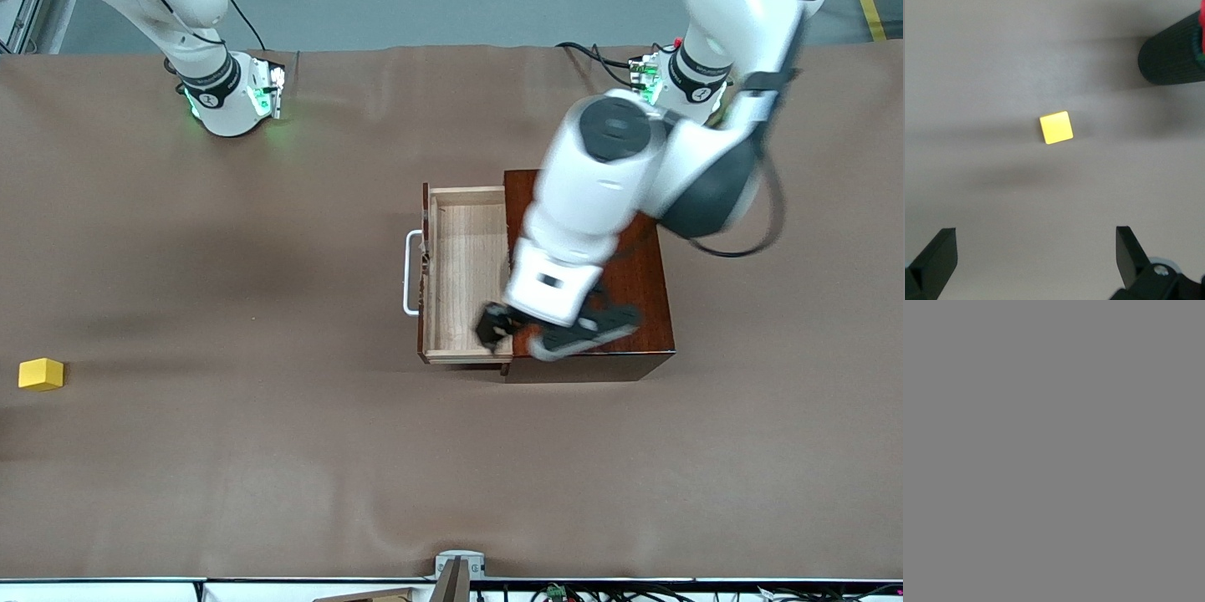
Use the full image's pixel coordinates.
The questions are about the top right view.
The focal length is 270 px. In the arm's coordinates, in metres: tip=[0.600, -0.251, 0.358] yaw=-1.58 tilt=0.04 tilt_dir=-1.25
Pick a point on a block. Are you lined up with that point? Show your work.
Block: pixel (1056, 127)
Where the gripper would land: (1039, 144)
Offset right in the picture ≈ 0.030 m
Offset up in the picture ≈ 0.037 m
Picture right, in the arm's axes = (cos(yaw), sin(yaw)) = (cos(-1.58), sin(-1.58)) = (-0.009, -1.000)
Picture up, in the arm's axes = (-sin(yaw), cos(yaw)) = (1.000, -0.009)
Move = offset right × picture right + offset up × picture up = 0.030 × (-0.009, -1.000) + 0.037 × (1.000, -0.009) = (0.037, -0.030) m
Goal = tip + move = (0.600, -0.251) + (0.037, -0.030) = (0.637, -0.281) m
Distance to move = √(0.037² + (-0.030)²) = 0.048 m
Lined up (within 0.02 m)? 0.048 ≥ 0.02, so no
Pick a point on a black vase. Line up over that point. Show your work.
Black vase: pixel (1171, 56)
Where the gripper would land: (1039, 144)
Offset right in the picture ≈ 0.194 m
Offset up in the picture ≈ 0.147 m
Picture right, in the arm's axes = (cos(yaw), sin(yaw)) = (cos(-1.58), sin(-1.58)) = (-0.009, -1.000)
Picture up, in the arm's axes = (-sin(yaw), cos(yaw)) = (1.000, -0.009)
Move = offset right × picture right + offset up × picture up = 0.194 × (-0.009, -1.000) + 0.147 × (1.000, -0.009) = (0.145, -0.195) m
Goal = tip + move = (0.600, -0.251) + (0.145, -0.195) = (0.745, -0.446) m
Distance to move = √(0.145² + (-0.195)²) = 0.243 m
Lined up to begin with (within 0.02 m)? 0.243 ≥ 0.02, so no
